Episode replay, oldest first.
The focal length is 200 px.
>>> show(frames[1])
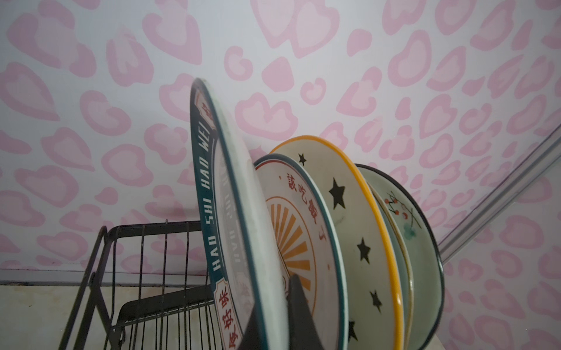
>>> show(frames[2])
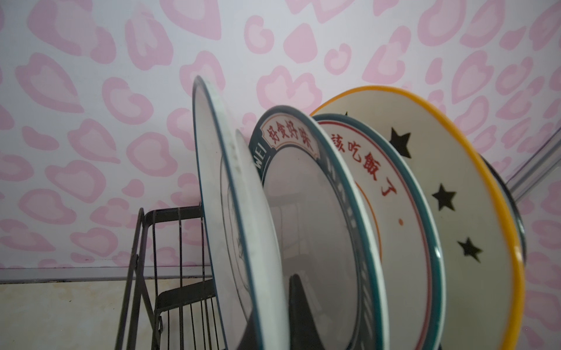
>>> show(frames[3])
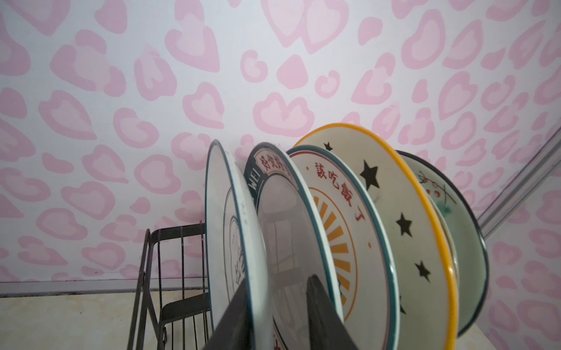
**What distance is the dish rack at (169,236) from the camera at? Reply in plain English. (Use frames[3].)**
I'd say 24.0cm.

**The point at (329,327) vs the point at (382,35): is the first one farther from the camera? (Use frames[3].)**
no

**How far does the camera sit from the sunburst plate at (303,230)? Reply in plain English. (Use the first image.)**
Somewhere near 14.8cm.

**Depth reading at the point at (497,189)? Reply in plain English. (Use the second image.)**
8.2cm, roughly.

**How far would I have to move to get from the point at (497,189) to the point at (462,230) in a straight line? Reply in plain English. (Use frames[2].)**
About 2.4cm.

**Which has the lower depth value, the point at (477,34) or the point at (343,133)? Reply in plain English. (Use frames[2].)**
The point at (343,133).

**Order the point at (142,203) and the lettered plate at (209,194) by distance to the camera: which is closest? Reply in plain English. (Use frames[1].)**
The lettered plate at (209,194) is nearer.

